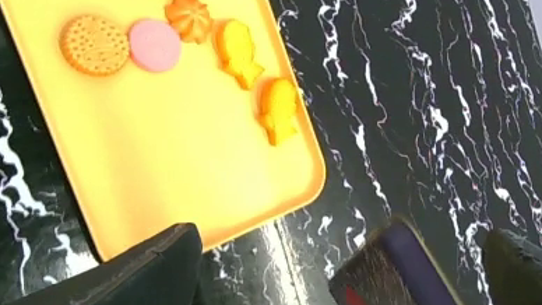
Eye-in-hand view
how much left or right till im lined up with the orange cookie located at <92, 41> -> Left: 8 inches.
